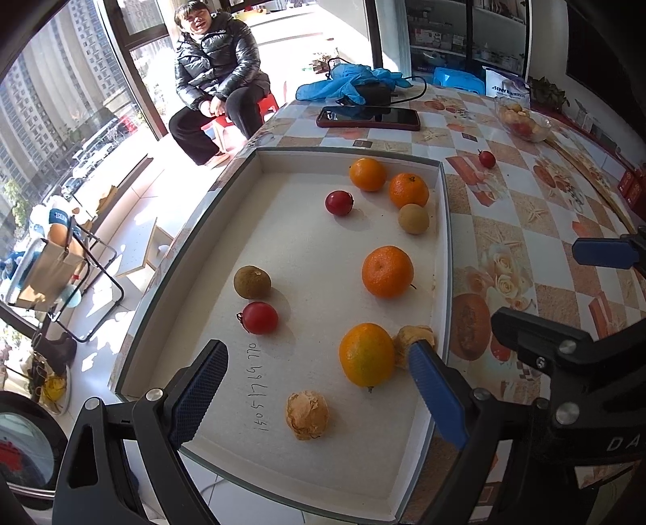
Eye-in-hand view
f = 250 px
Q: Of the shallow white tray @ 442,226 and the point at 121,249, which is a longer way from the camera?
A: The point at 121,249
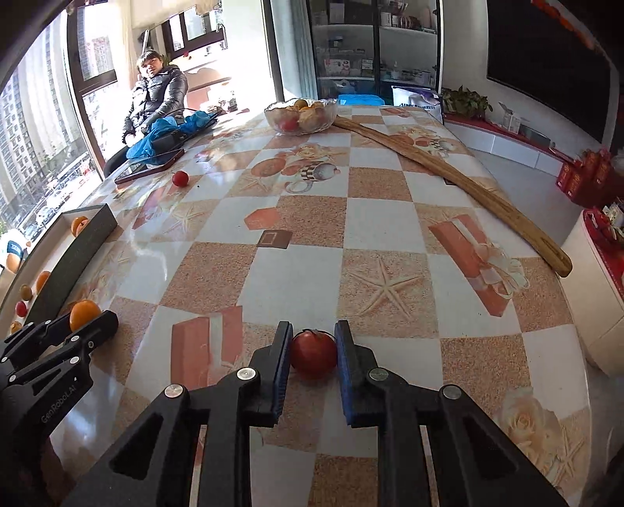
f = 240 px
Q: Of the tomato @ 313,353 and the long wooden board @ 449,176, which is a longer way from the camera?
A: The long wooden board
